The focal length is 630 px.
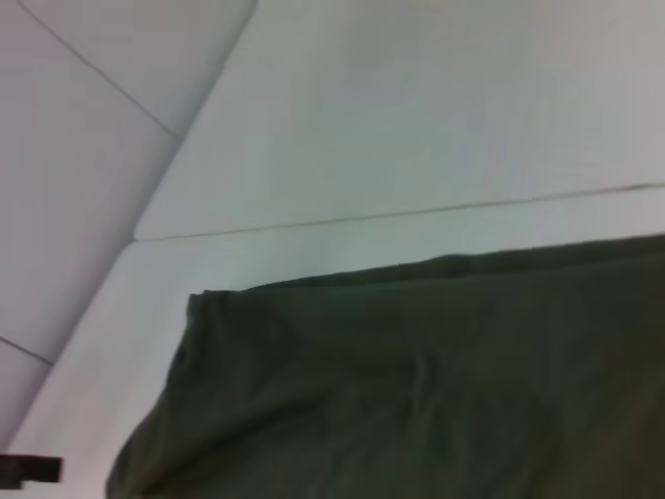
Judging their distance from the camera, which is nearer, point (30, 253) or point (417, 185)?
point (417, 185)

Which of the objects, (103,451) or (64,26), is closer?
(103,451)

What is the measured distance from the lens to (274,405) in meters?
0.521

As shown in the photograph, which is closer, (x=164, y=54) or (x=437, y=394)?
(x=437, y=394)

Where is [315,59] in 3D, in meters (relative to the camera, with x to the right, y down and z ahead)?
(-0.032, -0.257, 0.851)

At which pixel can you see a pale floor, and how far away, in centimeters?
(95, 156), 92.7 centimeters

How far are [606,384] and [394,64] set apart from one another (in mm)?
464

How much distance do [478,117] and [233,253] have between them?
1.027 ft

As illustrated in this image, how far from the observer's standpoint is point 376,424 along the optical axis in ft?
1.449

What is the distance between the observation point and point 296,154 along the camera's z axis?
0.744 meters

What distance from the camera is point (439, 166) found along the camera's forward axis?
56.1 centimetres

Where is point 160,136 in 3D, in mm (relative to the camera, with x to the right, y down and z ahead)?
(-280, -179, 991)

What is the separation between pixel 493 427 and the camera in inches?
15.14

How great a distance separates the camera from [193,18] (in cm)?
103.0

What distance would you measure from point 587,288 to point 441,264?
0.402 feet

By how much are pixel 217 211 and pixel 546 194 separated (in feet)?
1.488

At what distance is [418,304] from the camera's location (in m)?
0.479

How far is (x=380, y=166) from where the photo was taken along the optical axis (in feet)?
2.032
